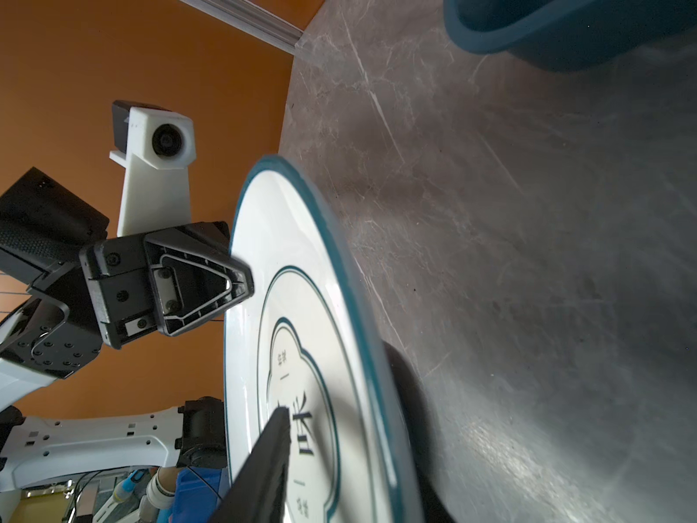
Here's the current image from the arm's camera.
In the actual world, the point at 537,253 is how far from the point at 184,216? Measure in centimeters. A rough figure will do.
24 cm
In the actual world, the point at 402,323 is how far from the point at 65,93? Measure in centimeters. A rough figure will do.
76 cm
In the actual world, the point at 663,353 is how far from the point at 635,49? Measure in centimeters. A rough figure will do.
14 cm
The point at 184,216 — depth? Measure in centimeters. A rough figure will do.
21 cm
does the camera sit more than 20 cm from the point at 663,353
no
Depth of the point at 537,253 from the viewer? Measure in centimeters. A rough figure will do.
18 cm
